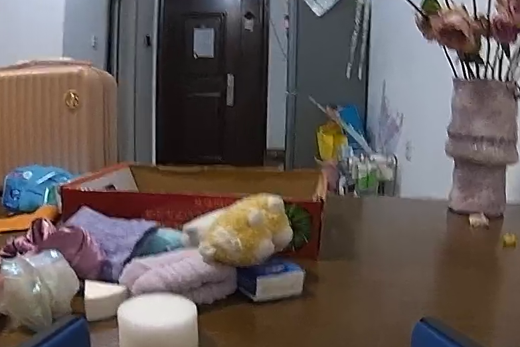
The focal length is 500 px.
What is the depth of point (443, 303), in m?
0.441
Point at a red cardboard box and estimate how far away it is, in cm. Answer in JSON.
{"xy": [185, 207], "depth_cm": 56.7}
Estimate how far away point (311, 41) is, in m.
3.214
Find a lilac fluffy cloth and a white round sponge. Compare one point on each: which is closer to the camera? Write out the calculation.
Lilac fluffy cloth: at (178, 277), depth ~ 40.8 cm
White round sponge: at (159, 328), depth ~ 32.9 cm
Depths: 32.9 < 40.8
Answer: white round sponge
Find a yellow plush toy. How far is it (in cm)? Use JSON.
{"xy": [245, 237], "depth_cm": 42.8}
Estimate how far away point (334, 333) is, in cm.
38.6
